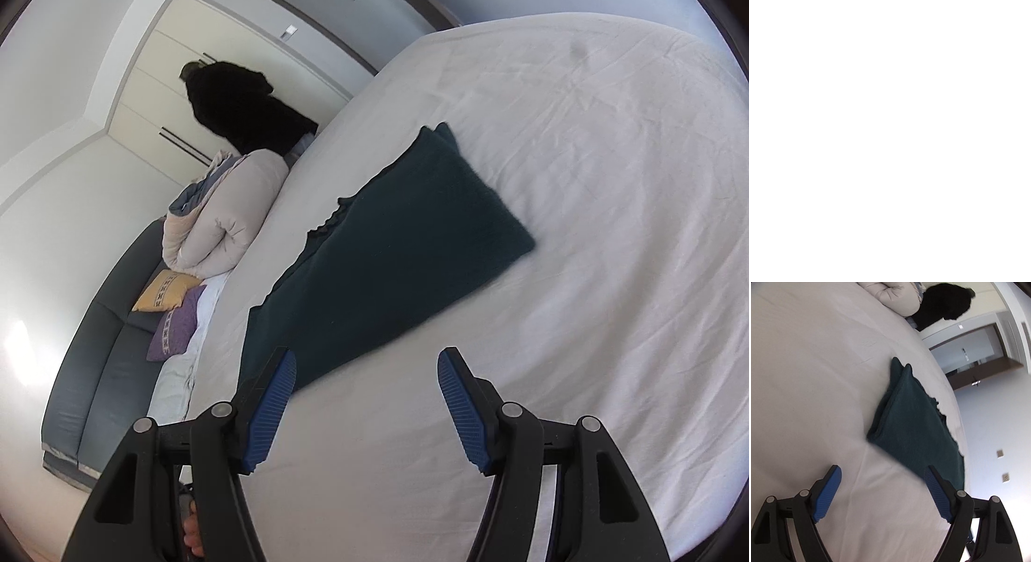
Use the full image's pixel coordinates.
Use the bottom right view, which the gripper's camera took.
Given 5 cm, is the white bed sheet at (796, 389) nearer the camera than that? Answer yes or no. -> no
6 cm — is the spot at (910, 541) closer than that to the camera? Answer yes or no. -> no
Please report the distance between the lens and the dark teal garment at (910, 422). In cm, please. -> 21.7 cm
